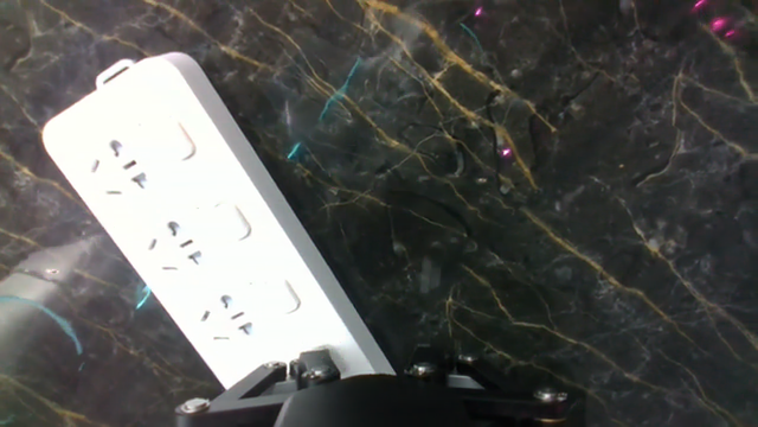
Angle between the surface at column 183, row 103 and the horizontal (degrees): 2
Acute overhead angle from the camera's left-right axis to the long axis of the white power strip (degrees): 62
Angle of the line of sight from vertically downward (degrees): 21
